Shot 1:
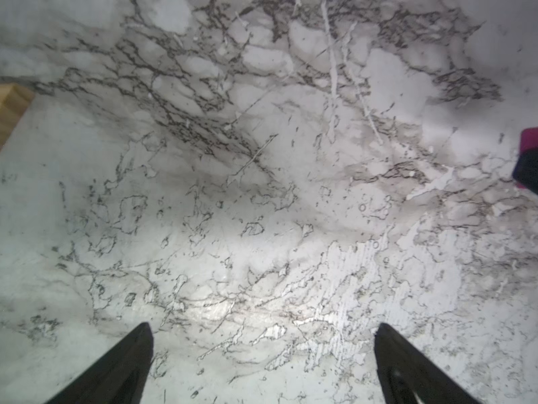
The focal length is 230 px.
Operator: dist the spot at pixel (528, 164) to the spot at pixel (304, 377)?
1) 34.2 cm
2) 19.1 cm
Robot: 2
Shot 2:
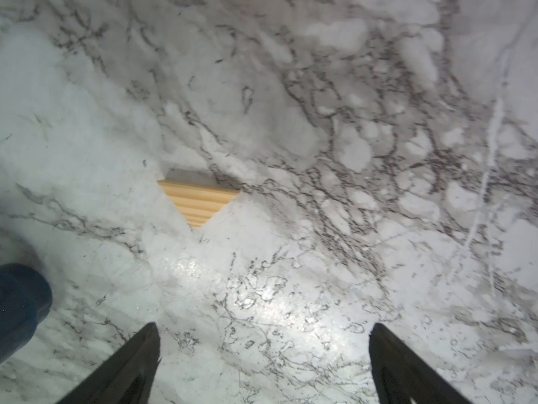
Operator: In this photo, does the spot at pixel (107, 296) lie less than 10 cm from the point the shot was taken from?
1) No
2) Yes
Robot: 1
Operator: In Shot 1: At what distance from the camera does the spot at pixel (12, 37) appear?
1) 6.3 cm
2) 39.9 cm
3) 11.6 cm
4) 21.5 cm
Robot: 3
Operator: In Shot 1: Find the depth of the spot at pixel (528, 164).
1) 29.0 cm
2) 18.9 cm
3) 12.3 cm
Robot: 3
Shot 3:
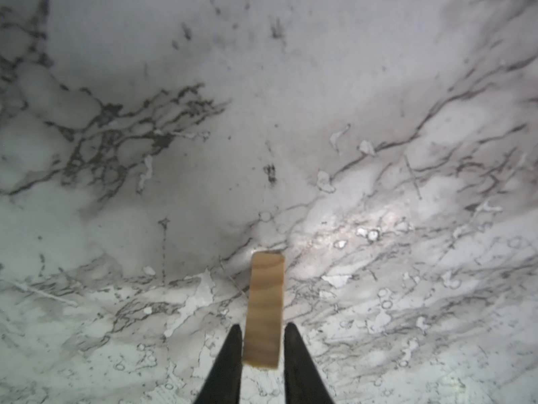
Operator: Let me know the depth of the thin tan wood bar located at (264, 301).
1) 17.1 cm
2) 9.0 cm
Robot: 2
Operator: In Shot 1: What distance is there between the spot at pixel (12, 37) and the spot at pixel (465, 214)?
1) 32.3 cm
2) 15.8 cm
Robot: 1
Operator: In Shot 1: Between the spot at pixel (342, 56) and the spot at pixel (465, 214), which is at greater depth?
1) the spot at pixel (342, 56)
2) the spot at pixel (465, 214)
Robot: 2
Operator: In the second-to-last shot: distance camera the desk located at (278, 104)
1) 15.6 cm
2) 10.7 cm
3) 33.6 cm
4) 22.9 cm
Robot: 1
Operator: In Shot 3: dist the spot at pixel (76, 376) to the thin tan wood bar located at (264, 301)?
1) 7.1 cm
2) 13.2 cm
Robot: 2
